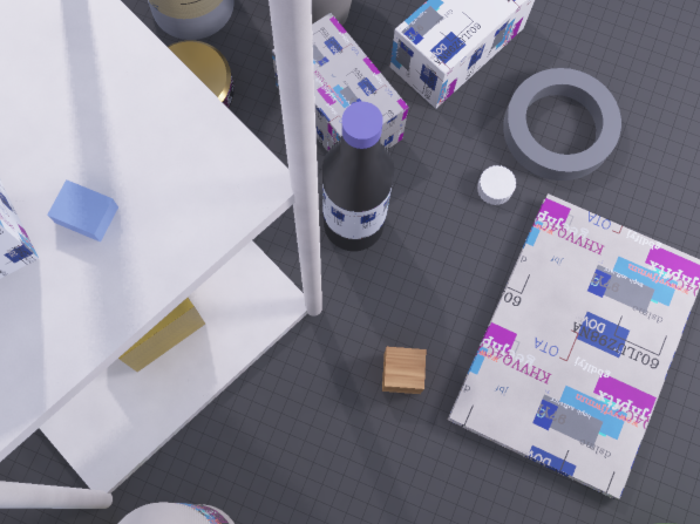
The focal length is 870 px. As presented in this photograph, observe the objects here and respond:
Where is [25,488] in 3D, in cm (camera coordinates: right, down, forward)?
(-21.1, 14.7, 55.5)

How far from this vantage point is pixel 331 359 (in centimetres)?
81.7

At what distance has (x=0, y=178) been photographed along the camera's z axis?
51.5 centimetres

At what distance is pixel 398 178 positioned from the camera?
869 millimetres

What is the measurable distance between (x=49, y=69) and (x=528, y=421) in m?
0.505

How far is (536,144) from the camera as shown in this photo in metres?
0.856

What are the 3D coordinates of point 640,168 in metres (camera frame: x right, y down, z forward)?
(0.291, -0.094, 0.877)

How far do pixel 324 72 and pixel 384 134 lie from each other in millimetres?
81

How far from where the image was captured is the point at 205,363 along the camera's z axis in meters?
0.798

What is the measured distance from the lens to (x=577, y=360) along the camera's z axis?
0.805 metres

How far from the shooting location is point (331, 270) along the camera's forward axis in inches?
33.10

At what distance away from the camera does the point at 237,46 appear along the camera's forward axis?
0.906m

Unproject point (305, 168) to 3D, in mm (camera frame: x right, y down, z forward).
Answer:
(-24, -51, 473)

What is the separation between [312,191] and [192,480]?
38.2 cm

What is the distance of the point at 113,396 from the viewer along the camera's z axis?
2.582ft
